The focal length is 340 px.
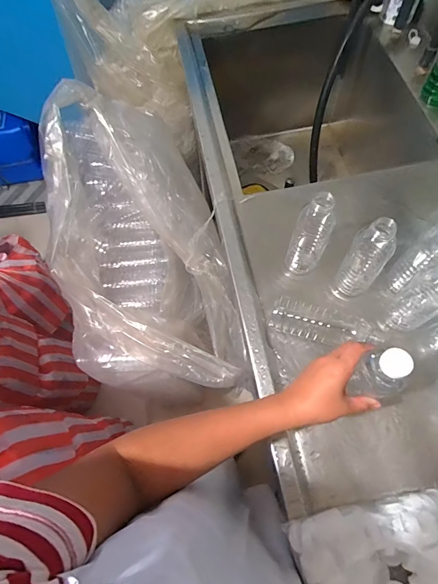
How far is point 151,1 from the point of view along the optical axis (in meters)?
0.92

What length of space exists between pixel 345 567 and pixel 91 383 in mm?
1125

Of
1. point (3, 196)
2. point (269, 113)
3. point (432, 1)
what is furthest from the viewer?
point (3, 196)

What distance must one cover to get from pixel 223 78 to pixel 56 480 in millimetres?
1066

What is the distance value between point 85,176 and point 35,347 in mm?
539

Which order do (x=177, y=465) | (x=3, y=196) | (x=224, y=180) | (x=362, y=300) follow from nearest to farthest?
(x=177, y=465) < (x=362, y=300) < (x=224, y=180) < (x=3, y=196)

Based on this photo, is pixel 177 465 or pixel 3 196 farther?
pixel 3 196

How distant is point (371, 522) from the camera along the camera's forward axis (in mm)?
423

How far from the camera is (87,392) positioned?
133.6cm

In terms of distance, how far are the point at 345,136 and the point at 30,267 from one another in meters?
1.15

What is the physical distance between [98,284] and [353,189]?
21.87 inches

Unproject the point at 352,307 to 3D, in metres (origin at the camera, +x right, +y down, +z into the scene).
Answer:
(0.229, 0.026, 0.591)

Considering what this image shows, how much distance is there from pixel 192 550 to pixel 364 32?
114.0 cm

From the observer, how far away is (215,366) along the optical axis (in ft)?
2.10

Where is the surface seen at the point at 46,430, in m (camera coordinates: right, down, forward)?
(-0.344, 0.278, 0.687)

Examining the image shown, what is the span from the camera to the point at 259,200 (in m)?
0.67

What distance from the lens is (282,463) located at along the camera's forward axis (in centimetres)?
48.0

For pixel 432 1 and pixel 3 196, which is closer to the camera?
pixel 432 1

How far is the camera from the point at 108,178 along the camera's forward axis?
0.84 m

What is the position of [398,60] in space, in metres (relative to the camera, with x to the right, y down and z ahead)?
(0.452, -0.582, 0.866)

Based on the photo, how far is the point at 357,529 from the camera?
0.42 meters

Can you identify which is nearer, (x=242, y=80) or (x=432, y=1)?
(x=432, y=1)

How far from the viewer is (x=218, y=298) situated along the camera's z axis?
28.94 inches
